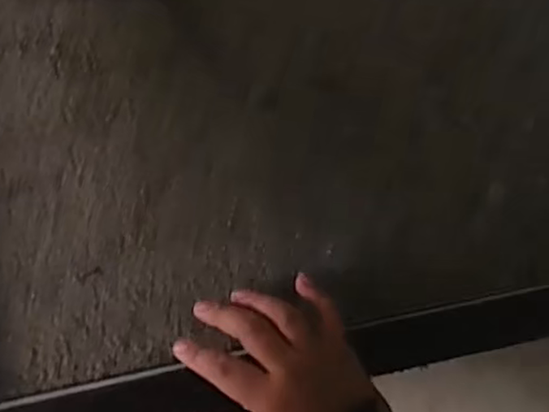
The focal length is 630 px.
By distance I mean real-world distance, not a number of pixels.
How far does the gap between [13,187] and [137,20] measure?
156 millimetres

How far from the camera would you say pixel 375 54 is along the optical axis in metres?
0.496

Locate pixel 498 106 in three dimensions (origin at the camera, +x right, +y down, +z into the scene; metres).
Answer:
(0.186, -0.082, 0.500)

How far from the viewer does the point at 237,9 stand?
1.609 ft

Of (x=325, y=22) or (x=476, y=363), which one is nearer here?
(x=325, y=22)

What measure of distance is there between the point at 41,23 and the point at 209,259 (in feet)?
0.726

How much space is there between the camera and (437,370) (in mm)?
1318

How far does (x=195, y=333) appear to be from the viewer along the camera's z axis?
0.509m

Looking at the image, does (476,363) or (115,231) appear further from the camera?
(476,363)

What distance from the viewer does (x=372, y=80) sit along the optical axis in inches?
19.62

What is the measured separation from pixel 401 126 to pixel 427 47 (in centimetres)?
6.8

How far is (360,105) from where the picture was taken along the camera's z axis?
501mm

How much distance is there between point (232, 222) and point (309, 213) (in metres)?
0.061

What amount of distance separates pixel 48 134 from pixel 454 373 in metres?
1.056

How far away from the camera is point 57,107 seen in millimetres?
494

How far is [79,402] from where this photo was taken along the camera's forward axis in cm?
50.4

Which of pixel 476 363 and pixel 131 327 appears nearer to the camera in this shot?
pixel 131 327

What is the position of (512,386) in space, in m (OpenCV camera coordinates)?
(0.492, 0.372, 1.288)

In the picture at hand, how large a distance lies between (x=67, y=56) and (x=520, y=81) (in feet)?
1.183

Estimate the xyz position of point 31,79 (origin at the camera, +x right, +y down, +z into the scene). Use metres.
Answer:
(-0.183, -0.097, 0.491)

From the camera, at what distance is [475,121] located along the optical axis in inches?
19.76
